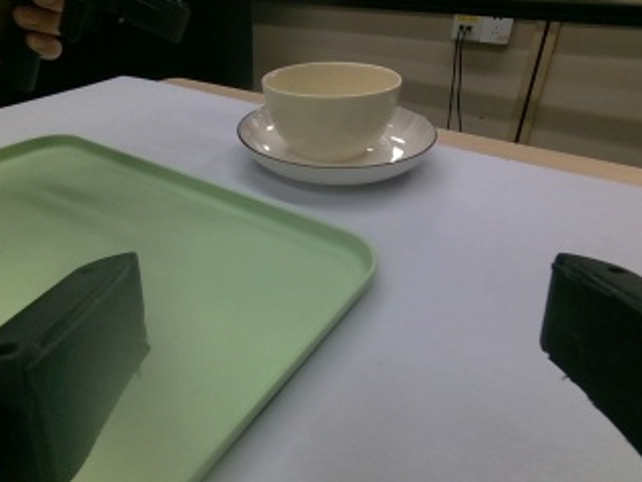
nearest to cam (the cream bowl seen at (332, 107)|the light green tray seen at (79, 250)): the light green tray
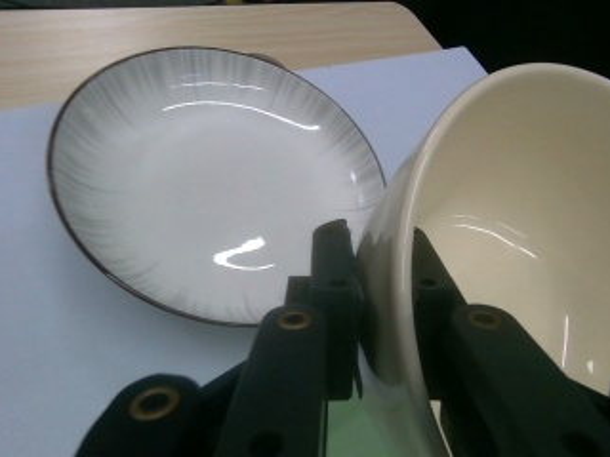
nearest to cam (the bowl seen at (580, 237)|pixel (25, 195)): the bowl seen at (580, 237)
